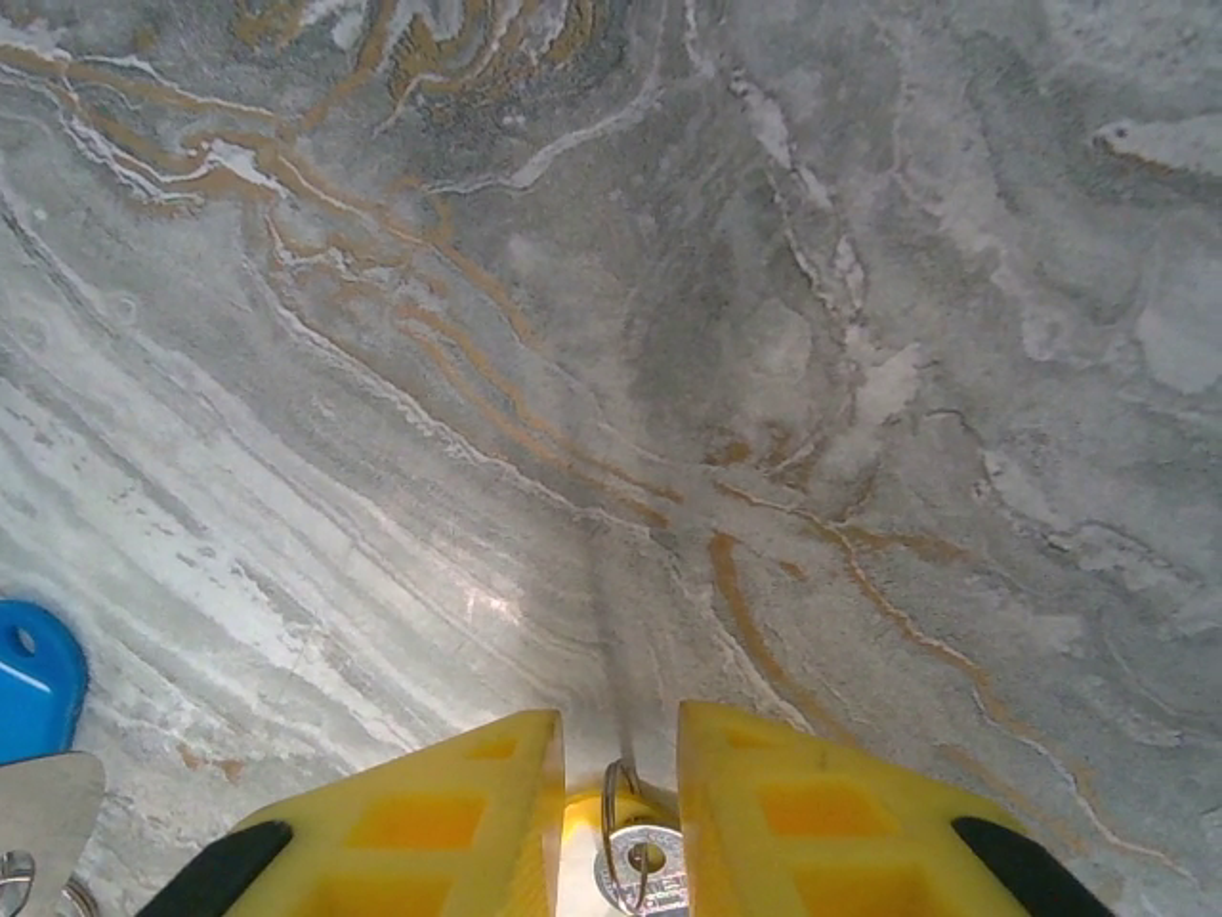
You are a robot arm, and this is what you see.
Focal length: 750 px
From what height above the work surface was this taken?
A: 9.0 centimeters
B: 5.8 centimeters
A
